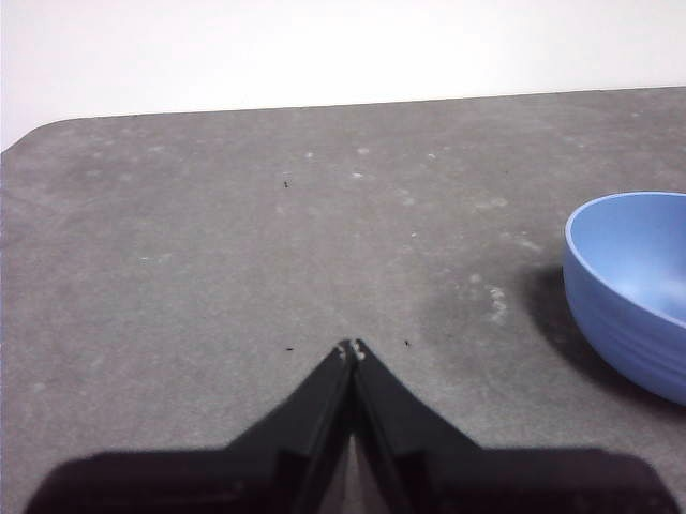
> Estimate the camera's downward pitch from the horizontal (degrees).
33°
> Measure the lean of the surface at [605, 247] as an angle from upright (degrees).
21°
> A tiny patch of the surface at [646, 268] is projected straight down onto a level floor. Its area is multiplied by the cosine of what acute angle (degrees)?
56°
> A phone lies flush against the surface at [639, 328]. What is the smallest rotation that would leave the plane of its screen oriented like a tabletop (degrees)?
78°
